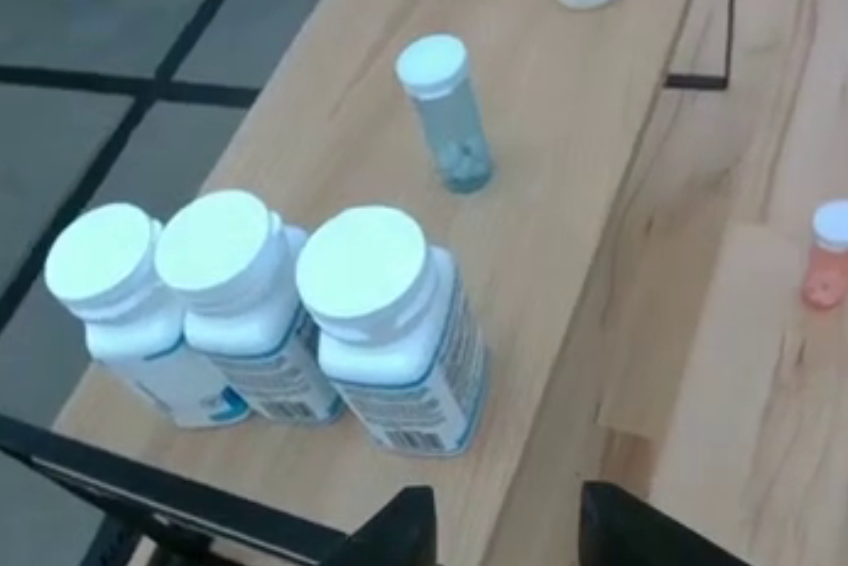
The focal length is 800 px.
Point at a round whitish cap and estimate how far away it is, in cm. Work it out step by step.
Pixel: (99, 275)
Edge pixels: (46, 286), (155, 234)
Size in pixels = √((155 - 46)² + (286 - 234)²) = 121 px
Actual size ≈ 3.8 cm
Depth = focal length × actual size / size in pixels = 800 × 3.8 / 121 = 25.1 cm
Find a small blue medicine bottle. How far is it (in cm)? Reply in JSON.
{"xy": [432, 64], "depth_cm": 29.1}
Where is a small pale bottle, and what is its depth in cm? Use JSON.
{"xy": [841, 224], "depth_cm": 38.2}
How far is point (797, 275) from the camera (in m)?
0.45
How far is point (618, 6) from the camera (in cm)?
37.0
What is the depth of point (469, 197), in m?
0.34
